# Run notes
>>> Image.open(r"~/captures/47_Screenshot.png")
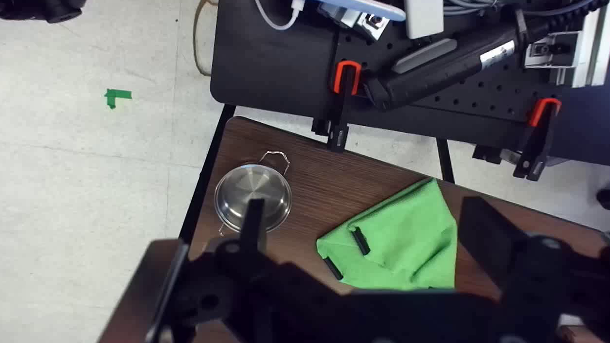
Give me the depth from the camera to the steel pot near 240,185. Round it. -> 47 cm.
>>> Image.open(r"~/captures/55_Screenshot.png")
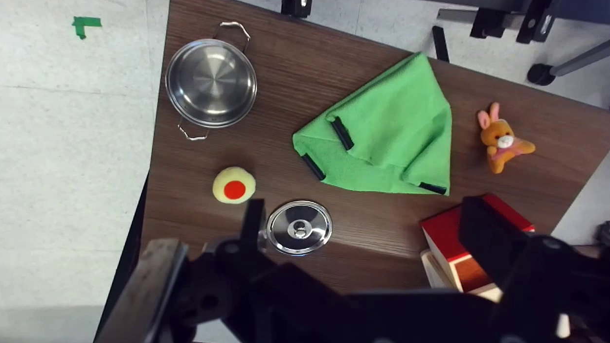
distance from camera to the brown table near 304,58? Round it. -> 43 cm.
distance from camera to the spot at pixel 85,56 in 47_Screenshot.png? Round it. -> 104 cm.
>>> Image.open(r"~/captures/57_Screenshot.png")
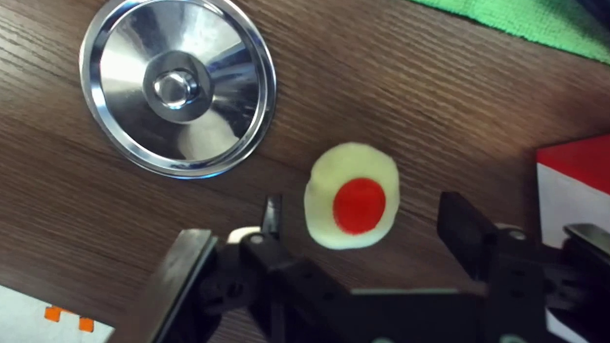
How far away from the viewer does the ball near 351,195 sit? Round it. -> 18 cm.
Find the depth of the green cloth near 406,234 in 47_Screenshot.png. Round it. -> 53 cm.
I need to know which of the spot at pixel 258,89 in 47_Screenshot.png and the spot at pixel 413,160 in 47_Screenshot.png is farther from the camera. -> The spot at pixel 413,160 in 47_Screenshot.png.
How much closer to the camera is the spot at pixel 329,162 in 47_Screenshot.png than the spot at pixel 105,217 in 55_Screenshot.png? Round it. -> 79 cm.
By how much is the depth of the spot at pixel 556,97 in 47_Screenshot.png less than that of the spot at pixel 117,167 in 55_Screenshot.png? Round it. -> 72 cm.
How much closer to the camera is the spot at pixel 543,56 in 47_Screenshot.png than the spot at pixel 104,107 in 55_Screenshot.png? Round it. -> 66 cm.
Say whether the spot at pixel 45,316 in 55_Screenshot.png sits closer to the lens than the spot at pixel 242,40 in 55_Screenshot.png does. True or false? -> False.
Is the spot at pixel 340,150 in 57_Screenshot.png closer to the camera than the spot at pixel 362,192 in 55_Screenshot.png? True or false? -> True.
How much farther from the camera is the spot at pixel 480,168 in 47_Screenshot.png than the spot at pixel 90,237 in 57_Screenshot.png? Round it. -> 102 cm.
